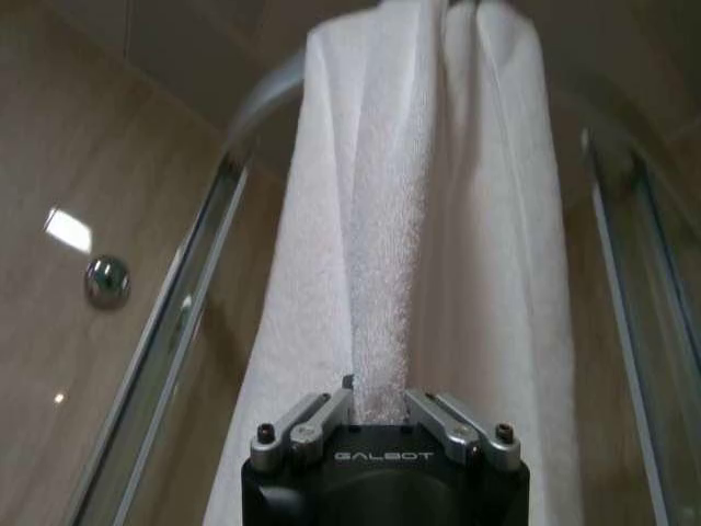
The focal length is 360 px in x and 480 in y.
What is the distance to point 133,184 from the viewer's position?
88.4cm

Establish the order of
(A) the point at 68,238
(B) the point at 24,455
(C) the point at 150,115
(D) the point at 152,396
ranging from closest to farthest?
(D) the point at 152,396, (B) the point at 24,455, (A) the point at 68,238, (C) the point at 150,115

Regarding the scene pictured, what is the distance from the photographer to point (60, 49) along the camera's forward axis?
2.916 ft

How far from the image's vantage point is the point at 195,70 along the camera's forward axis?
37.40 inches

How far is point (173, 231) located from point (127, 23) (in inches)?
16.07

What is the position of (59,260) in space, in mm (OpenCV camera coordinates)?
(-627, -22, 768)

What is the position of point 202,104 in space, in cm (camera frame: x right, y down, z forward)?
(-42.4, -35.7, 100.9)

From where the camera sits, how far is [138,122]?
93.5 cm

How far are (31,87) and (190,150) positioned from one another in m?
0.339

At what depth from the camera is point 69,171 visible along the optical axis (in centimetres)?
82.2

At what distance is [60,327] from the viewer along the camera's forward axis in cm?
74.2

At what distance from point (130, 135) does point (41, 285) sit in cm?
34.1

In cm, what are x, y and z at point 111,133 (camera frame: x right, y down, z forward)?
(-60.1, -26.3, 89.1)

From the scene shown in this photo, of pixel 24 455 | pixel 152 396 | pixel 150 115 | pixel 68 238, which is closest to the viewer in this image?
pixel 152 396

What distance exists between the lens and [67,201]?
803mm

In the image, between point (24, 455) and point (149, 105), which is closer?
point (24, 455)

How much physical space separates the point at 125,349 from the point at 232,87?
0.561m

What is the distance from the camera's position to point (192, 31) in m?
0.883

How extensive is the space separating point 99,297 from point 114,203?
0.578ft

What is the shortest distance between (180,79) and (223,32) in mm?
193

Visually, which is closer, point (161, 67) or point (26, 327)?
point (26, 327)

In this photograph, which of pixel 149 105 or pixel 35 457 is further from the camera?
pixel 149 105

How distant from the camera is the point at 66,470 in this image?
2.271 ft
